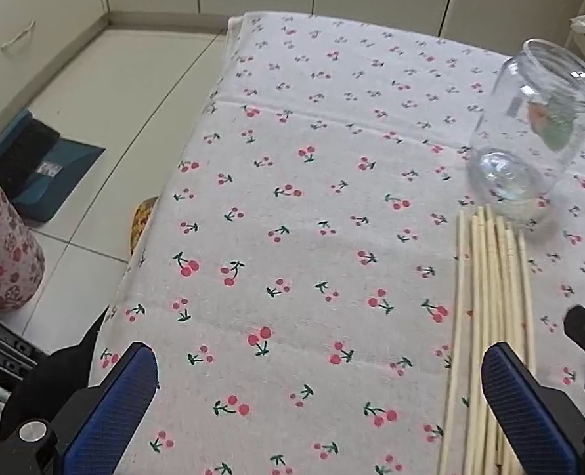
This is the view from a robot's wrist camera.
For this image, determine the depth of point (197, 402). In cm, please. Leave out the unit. 20.3
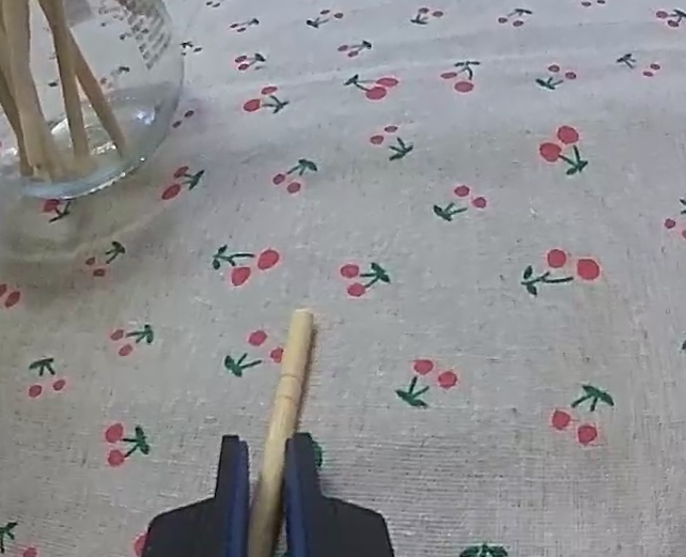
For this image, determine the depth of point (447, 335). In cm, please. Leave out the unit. 14.4
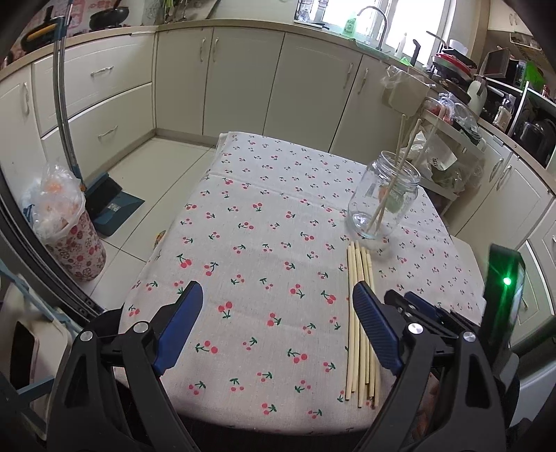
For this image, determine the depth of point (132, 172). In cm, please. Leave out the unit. 93.2
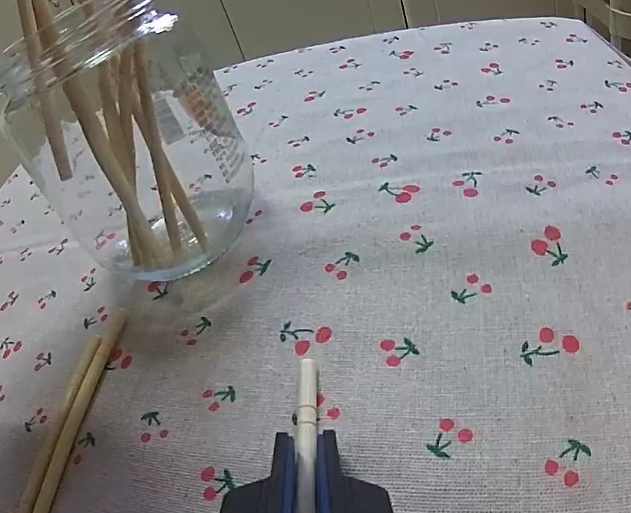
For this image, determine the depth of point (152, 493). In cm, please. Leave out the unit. 12.7
